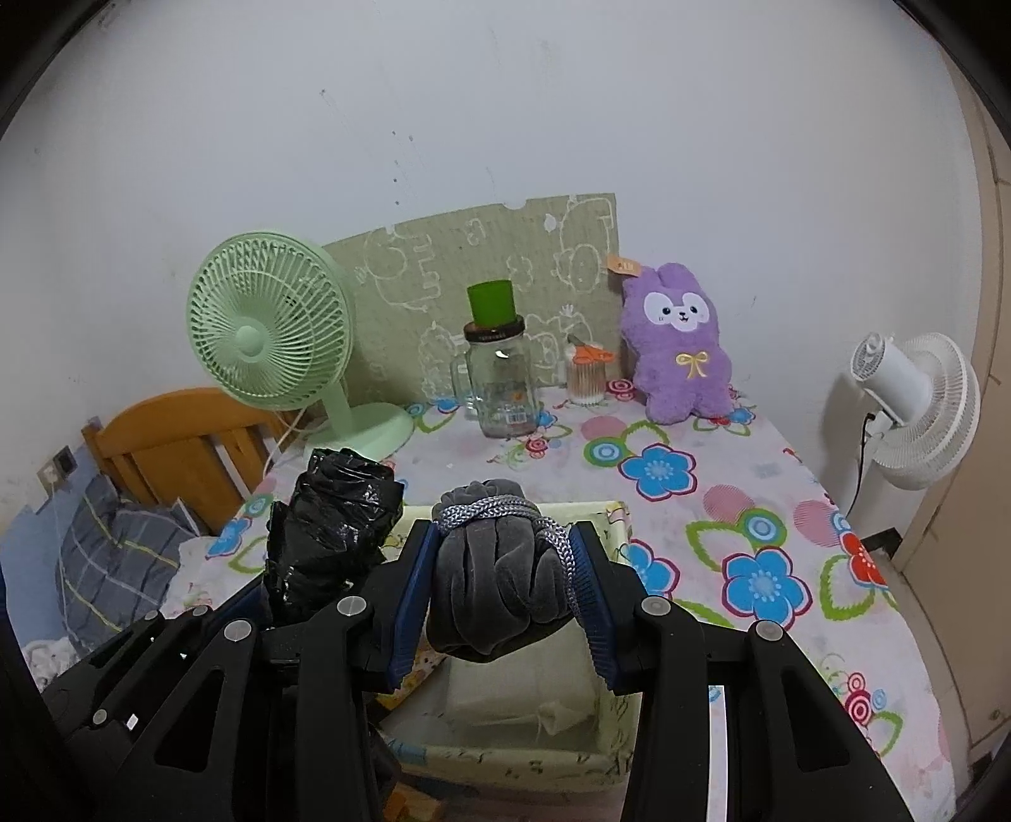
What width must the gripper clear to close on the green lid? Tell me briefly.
roughly 48 mm
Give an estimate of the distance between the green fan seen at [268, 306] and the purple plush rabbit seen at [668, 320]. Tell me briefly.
~455 mm
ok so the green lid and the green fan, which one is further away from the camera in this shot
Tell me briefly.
The green lid is the more distant one.
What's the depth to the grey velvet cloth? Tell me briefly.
The grey velvet cloth sits about 102 mm away.
